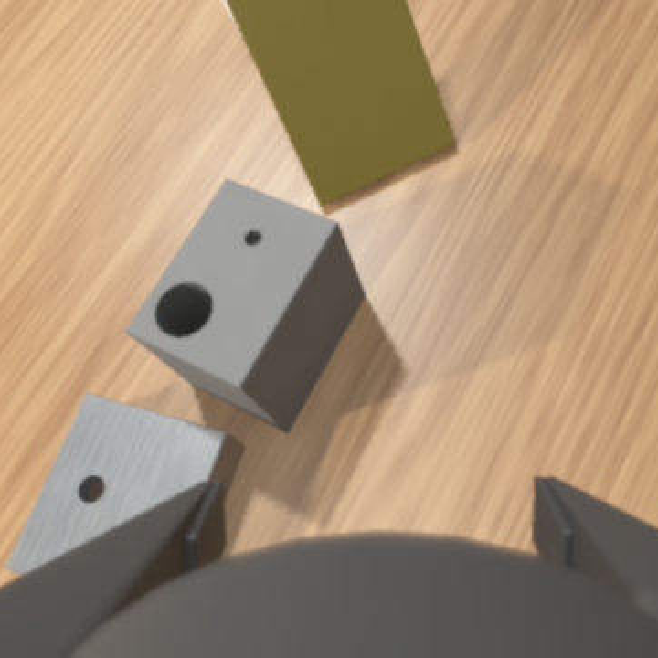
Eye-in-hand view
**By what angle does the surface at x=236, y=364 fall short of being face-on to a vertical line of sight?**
0°

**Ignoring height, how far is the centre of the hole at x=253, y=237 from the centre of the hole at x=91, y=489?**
0.108m

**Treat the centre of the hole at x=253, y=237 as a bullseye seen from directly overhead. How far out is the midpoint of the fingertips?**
0.119m

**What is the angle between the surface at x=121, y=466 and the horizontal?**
0°

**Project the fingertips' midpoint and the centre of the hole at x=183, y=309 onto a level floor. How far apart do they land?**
0.111m

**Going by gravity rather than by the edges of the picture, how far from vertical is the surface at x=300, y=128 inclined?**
40°

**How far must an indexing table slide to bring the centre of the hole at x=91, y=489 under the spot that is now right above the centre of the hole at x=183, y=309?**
0.072m

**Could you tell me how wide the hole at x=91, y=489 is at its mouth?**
0.011m

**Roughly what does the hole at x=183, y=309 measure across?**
0.021m

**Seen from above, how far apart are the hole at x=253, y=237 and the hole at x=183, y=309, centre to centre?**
0.036m

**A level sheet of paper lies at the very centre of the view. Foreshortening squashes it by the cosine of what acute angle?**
26°

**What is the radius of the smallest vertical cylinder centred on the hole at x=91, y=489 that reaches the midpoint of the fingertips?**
0.127m

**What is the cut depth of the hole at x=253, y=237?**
0.008m

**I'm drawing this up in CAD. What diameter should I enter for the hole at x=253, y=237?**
0.007m

